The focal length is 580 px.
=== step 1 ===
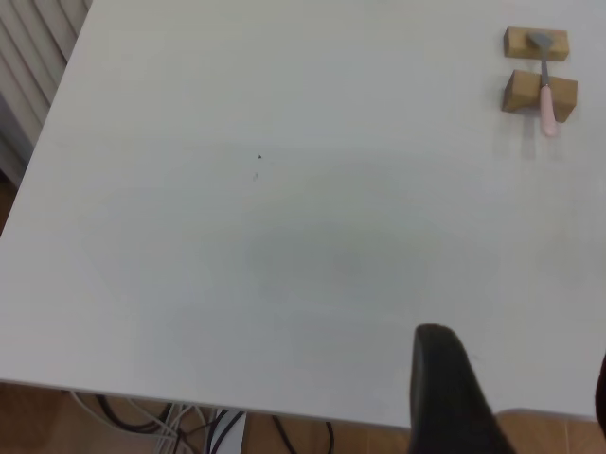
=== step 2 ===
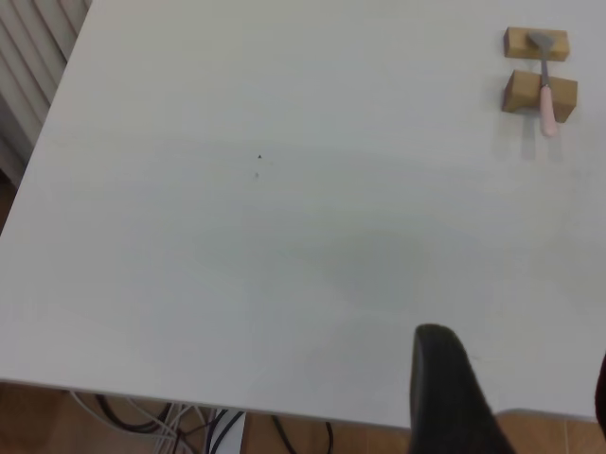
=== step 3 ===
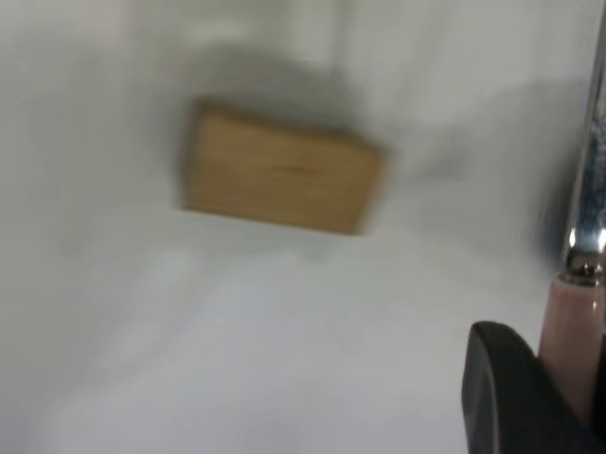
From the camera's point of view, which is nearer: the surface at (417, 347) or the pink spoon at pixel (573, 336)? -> The pink spoon at pixel (573, 336)
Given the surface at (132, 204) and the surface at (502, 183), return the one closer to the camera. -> The surface at (132, 204)
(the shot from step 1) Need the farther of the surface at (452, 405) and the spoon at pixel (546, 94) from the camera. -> The spoon at pixel (546, 94)
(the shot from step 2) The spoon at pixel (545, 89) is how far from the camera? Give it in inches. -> 21.3 inches
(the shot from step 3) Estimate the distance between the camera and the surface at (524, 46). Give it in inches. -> 8.5 inches
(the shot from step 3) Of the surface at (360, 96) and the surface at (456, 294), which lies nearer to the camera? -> The surface at (360, 96)
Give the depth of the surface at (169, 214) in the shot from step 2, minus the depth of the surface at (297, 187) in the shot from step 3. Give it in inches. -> 13.5 inches
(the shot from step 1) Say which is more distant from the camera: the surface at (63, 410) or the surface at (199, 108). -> The surface at (63, 410)
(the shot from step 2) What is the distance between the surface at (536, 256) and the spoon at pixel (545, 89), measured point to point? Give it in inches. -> 6.3 inches
